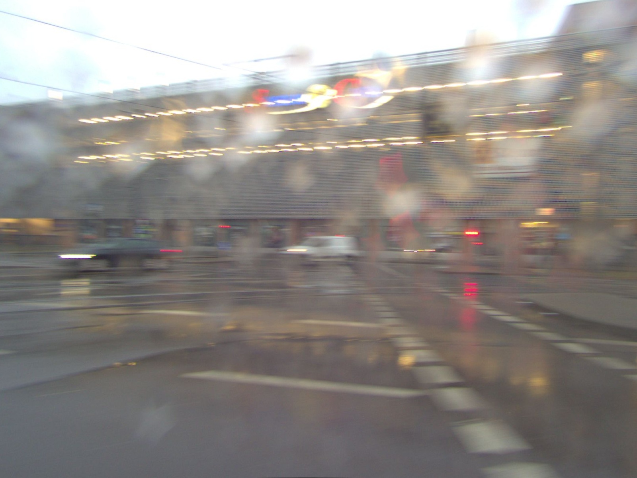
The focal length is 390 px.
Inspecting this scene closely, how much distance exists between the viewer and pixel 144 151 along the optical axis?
66852mm

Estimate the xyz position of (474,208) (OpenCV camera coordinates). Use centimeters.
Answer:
(1757, -334, 4472)

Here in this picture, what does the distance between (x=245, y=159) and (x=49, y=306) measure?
4759cm

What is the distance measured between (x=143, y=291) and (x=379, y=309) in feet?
19.5

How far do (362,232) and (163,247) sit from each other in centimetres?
3308

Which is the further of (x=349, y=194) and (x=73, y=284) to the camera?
(x=349, y=194)

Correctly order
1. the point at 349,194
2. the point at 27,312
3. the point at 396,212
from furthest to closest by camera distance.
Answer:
the point at 349,194 → the point at 396,212 → the point at 27,312

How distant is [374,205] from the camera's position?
157 ft

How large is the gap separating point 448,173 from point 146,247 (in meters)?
37.0

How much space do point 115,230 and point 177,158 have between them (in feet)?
49.8

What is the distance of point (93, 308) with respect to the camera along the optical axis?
743 cm

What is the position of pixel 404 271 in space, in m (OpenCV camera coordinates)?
(10.36, 3.79, 47.33)

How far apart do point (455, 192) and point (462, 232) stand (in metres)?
4.52

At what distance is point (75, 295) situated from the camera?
8.85m

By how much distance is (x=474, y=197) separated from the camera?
4487 centimetres

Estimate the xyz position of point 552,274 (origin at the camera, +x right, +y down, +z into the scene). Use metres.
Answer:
(11.87, 1.72, 20.25)

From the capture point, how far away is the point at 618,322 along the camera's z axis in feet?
23.6

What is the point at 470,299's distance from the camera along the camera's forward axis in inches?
394

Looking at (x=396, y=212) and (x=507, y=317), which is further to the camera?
(x=396, y=212)

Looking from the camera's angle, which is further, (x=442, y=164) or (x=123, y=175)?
(x=123, y=175)

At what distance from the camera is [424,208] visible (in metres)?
46.4

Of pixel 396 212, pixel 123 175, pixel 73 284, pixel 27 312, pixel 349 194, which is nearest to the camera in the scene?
pixel 27 312

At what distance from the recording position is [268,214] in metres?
51.7
